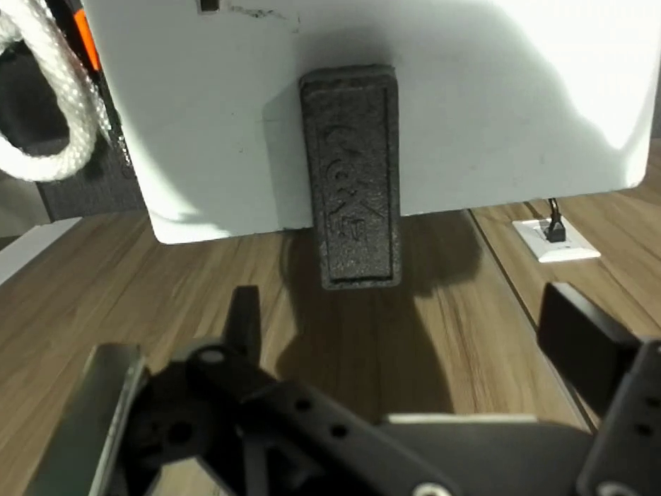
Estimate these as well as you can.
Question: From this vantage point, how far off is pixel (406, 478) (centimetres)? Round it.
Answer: ~7 cm

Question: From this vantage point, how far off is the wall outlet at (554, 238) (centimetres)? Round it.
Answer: ~81 cm

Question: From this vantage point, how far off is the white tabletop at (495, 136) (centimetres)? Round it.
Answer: ~30 cm

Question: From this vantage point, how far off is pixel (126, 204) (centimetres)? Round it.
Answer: ~130 cm

